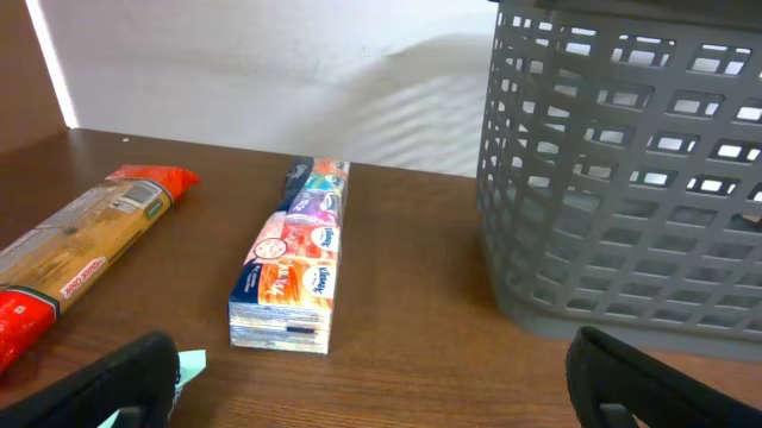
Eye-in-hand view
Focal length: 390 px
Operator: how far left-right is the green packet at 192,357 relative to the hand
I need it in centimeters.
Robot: 11.8 cm left, approximately.
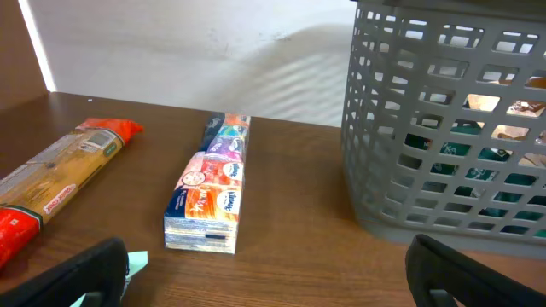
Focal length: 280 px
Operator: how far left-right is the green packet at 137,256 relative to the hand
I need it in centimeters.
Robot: 11.8 cm left, approximately.
